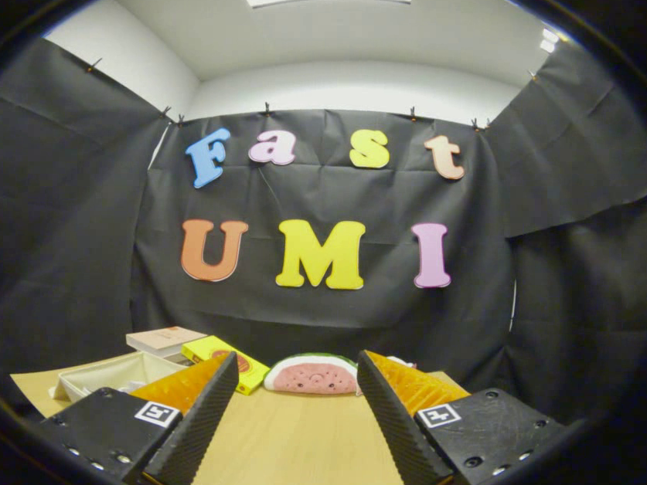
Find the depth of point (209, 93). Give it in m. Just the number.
1.576
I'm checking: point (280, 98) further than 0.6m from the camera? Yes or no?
yes
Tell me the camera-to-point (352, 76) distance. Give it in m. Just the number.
1.400
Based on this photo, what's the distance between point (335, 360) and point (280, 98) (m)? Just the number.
1.760
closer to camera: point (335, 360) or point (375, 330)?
point (335, 360)
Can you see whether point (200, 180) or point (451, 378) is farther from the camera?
point (200, 180)
